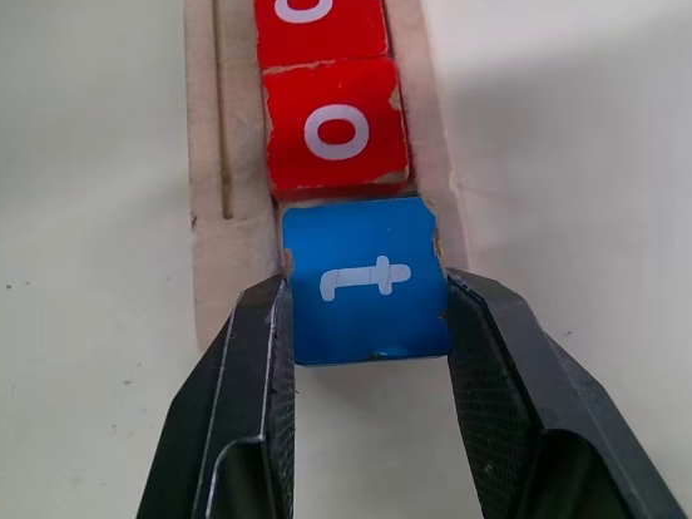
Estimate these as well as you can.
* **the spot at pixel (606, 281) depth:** 5 inches
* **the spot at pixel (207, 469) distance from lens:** 2 inches
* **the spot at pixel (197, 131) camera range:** 5 inches
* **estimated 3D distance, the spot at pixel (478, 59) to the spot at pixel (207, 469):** 5 inches
